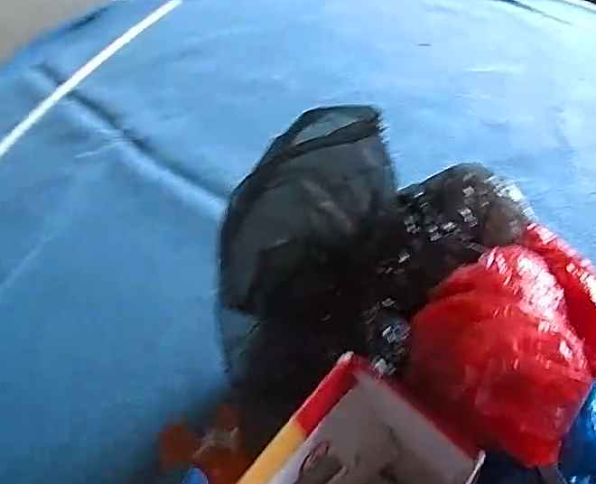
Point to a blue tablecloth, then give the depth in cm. [543, 90], 36.6 centimeters
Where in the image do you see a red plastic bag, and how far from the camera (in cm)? [507, 343], 13.6 centimeters
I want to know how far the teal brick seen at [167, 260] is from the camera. I can't spot any teal brick.
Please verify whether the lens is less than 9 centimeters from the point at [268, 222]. nope
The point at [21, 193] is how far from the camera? 36.7 centimeters
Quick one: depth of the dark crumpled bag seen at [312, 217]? 17.9 centimeters
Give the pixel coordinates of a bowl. The camera can't see the bowl from here.
